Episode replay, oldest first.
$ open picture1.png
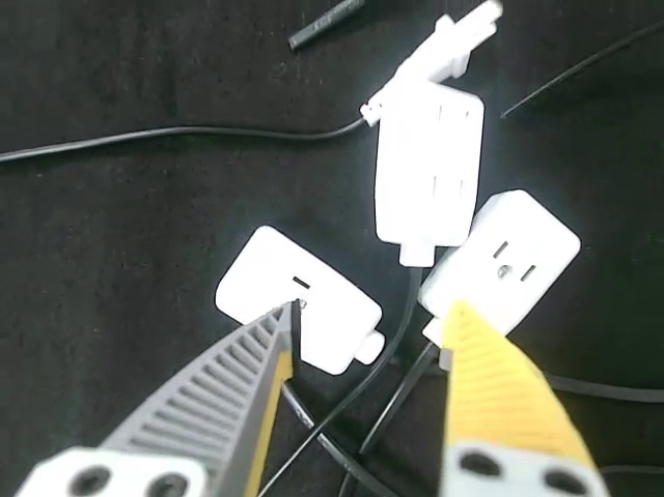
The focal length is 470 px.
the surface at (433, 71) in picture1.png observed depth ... 5.8 inches.
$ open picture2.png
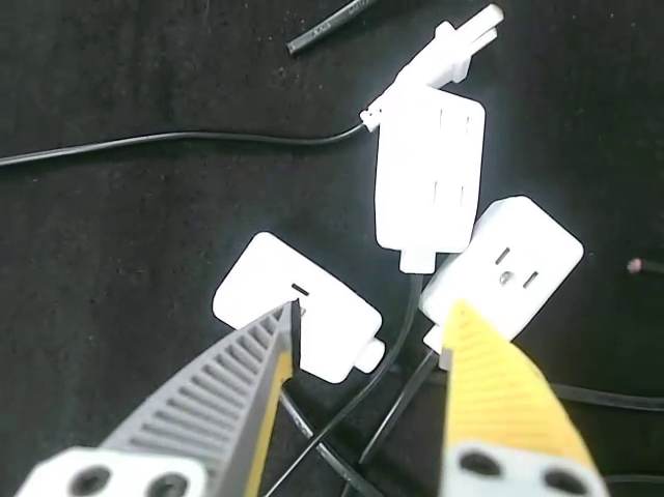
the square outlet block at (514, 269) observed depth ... 5.8 inches.
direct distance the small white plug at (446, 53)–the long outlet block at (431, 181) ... 1.6 inches.
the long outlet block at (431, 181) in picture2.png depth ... 5.6 inches.
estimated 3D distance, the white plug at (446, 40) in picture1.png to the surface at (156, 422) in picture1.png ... 5.2 inches.
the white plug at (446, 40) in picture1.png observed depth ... 5.8 inches.
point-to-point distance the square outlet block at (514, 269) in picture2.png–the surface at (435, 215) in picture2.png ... 1.2 inches.
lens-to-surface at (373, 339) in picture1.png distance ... 6.2 inches.
